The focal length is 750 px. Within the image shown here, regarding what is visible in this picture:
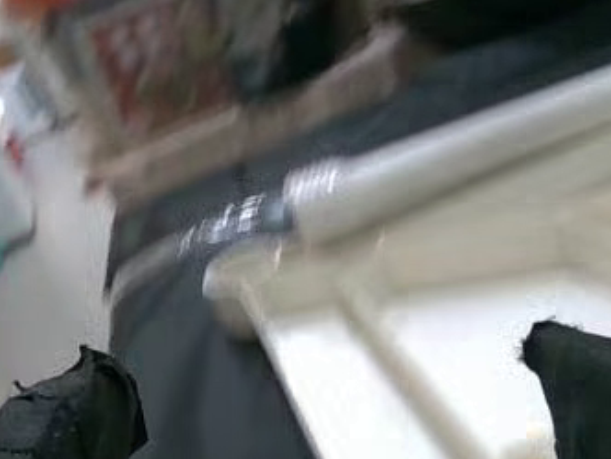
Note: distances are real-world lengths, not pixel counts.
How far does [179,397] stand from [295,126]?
777 millimetres

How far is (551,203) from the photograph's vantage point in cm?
45.7

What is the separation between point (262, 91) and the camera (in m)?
1.149

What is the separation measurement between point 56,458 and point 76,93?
1112 millimetres

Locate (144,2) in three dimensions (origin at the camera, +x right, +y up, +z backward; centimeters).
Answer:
(-23.0, 32.1, -109.0)

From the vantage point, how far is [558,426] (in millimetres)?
100

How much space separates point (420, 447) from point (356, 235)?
0.601ft

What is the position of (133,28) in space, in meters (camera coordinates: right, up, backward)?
(-0.247, 0.286, -1.094)

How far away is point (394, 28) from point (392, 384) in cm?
90.2

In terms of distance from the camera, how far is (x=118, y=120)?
1.130m

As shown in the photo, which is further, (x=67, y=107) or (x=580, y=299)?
(x=67, y=107)

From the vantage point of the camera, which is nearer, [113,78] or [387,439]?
[387,439]

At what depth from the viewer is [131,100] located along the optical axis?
1124 millimetres

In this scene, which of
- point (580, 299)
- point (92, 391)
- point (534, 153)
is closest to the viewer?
point (92, 391)

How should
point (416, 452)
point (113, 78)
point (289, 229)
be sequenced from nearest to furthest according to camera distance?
point (416, 452) < point (289, 229) < point (113, 78)

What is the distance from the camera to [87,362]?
0.097 metres

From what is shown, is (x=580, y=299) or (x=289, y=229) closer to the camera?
(x=580, y=299)

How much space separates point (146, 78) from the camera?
3.674ft

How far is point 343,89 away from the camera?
1182 millimetres

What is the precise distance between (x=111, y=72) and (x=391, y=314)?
2.648ft

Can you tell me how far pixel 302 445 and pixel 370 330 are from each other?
0.244ft

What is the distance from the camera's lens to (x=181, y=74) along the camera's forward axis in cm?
113.3

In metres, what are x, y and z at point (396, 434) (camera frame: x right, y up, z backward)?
(0.038, -0.086, -0.308)
